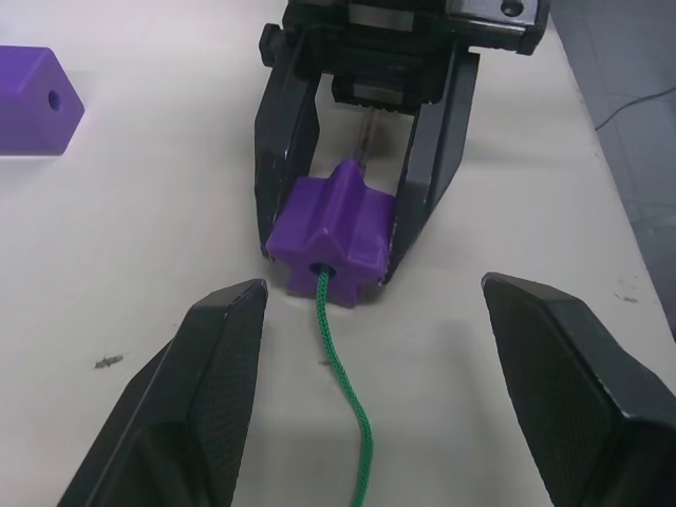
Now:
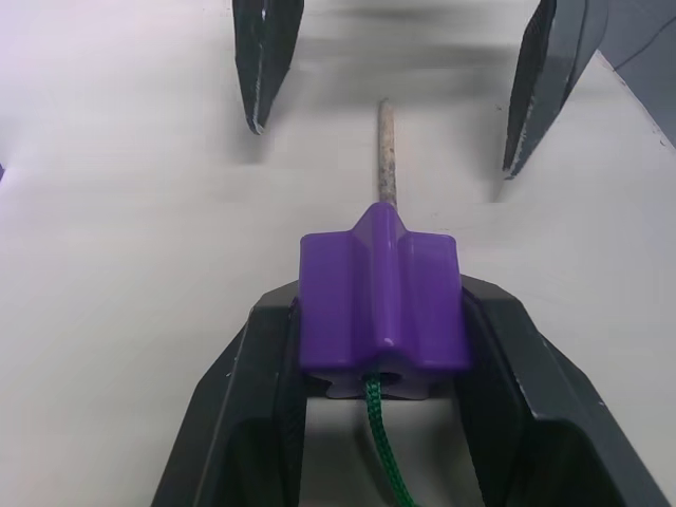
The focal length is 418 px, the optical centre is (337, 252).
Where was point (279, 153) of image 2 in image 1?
hidden
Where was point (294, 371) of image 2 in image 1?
on the gripper
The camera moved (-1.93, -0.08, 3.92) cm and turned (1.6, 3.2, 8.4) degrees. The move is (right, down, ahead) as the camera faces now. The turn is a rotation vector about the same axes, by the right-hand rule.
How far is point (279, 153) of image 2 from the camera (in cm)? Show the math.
Match in image 1: hidden, so can't triangulate
Depth ≈ 12.8 cm
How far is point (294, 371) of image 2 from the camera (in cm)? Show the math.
Match in image 1: it moves with the camera, so can't triangulate
Depth ≈ 6.9 cm
